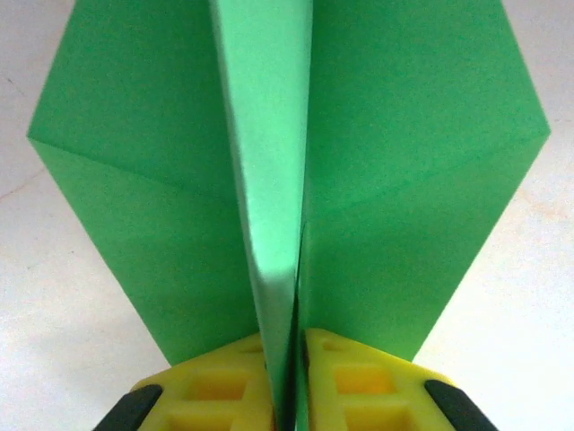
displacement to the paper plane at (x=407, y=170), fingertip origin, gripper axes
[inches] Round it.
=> 1 inch to the right; 2 inches up; 0 inches forward.
